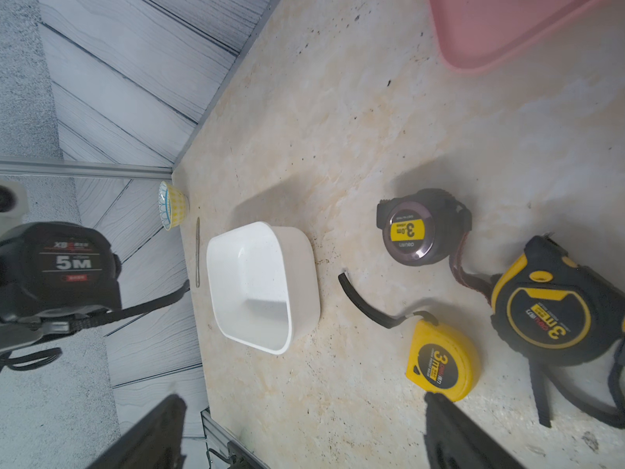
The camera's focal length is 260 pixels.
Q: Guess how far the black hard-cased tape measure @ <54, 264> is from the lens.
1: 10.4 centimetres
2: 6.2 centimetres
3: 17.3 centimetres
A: 3
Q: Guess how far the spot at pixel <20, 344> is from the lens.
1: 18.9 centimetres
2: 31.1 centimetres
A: 1
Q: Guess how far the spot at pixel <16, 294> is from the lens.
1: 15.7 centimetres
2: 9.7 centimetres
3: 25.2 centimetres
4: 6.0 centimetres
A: 1
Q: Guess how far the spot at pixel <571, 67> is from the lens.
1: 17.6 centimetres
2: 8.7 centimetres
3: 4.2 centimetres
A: 1
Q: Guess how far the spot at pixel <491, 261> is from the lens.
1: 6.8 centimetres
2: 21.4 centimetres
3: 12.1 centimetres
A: 2
